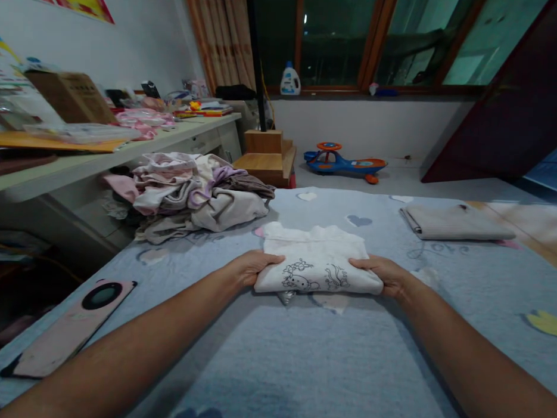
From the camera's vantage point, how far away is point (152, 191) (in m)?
0.426

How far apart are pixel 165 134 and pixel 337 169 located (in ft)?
5.249

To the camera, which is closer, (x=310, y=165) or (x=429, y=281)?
(x=429, y=281)

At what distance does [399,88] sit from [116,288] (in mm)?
2588

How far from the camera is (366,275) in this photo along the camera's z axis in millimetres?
336

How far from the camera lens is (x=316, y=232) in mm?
469

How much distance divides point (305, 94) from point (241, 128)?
3.122 ft

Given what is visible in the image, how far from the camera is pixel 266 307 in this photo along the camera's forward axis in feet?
1.137

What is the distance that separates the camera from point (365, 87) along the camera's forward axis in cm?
161.0

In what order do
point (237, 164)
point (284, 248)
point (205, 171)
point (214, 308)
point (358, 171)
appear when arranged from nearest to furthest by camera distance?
point (214, 308) < point (284, 248) < point (205, 171) < point (237, 164) < point (358, 171)

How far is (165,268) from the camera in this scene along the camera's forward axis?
435mm

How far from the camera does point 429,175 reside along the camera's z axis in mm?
1780

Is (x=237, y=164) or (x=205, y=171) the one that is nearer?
(x=205, y=171)

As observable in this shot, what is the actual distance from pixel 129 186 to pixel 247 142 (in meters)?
0.651

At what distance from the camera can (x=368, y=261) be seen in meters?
0.356

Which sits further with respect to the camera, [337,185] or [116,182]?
[337,185]

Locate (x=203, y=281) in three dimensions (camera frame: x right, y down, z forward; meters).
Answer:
(-0.115, 0.150, 0.297)

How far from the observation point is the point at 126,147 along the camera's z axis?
0.494m

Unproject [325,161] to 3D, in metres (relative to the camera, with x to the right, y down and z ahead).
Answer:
(0.534, -0.722, 2.063)

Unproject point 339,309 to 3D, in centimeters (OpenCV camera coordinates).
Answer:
(11.1, 24.2, 33.8)

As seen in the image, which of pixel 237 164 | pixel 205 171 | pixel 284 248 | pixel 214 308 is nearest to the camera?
pixel 214 308

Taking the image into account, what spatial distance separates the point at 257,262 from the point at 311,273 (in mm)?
101

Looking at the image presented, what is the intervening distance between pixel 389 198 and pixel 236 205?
0.509 metres
